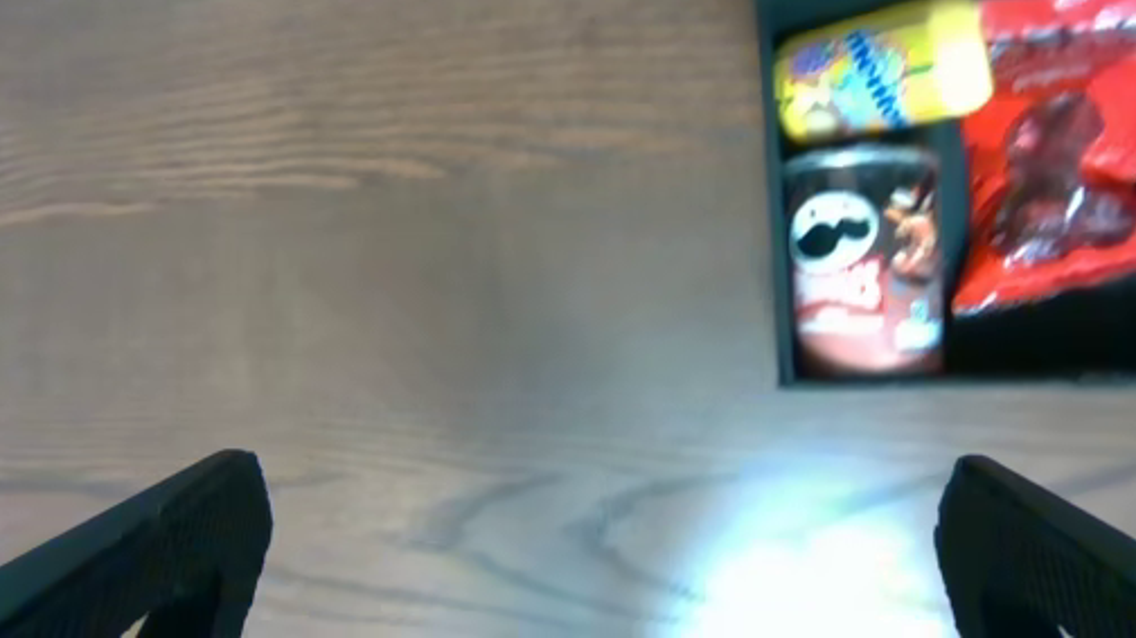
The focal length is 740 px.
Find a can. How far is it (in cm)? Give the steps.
Position in the image: (868, 267)
Edges: (860, 145), (873, 372)
Apparent size = √((873 - 860)² + (372 - 145)²) = 227 px
True size ≈ 10.2 cm
Depth = focal length × true size / apparent size = 740 × 10.2 / 227 = 33.3 cm
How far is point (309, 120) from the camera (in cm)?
47.8
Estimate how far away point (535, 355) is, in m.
0.43
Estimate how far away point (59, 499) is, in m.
0.51
